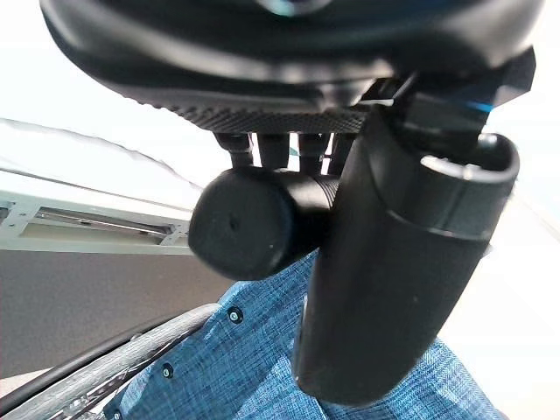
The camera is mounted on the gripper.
Along the camera's viewing axis, the surface at (461, 213) is 1.8 inches out.
Along the camera's viewing axis, the surface at (485, 39) is 1.6 inches out.
Along the camera's viewing axis, the surface at (245, 176) is 2.6 inches out.
Along the camera's viewing axis, the surface at (248, 220) is 2.5 inches out.
